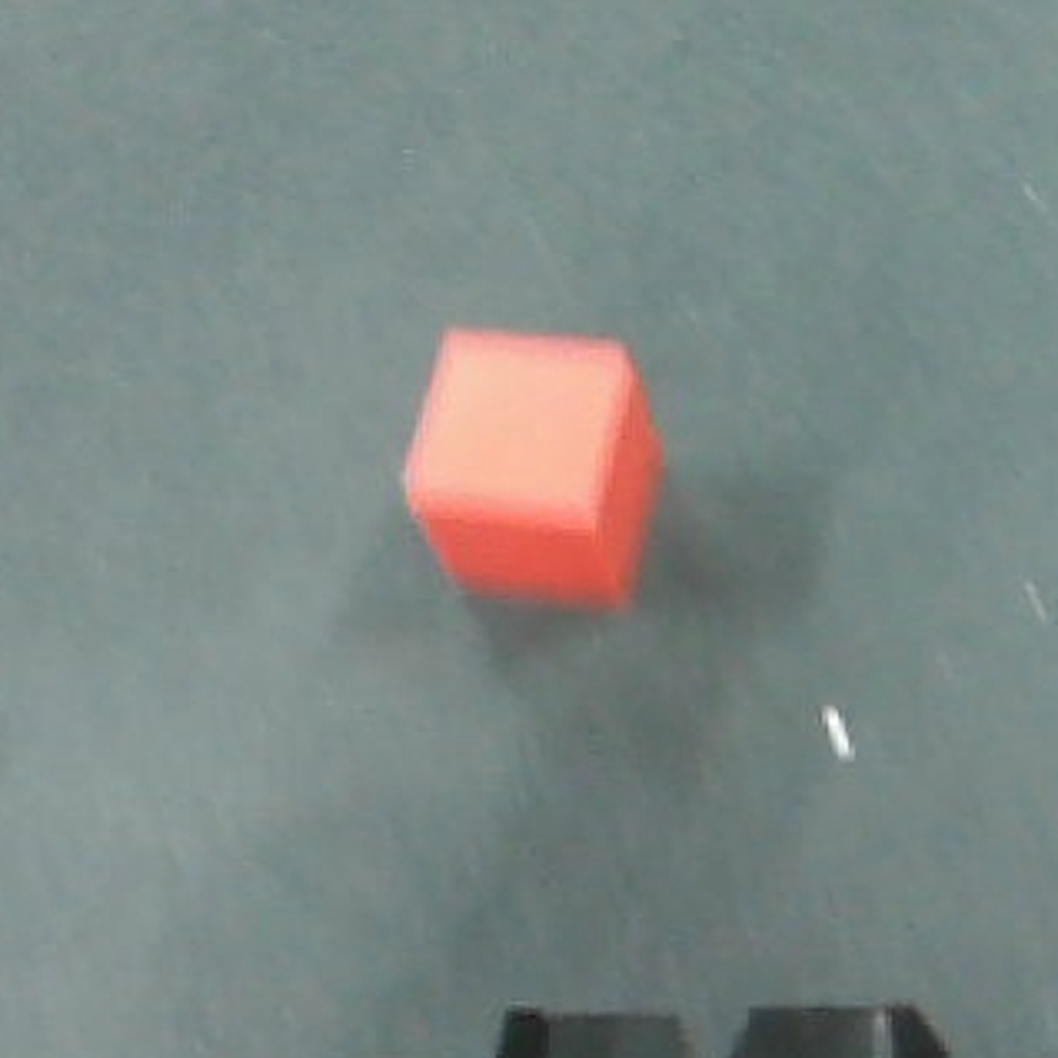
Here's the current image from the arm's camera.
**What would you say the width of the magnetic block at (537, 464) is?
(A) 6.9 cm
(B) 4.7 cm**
(B)

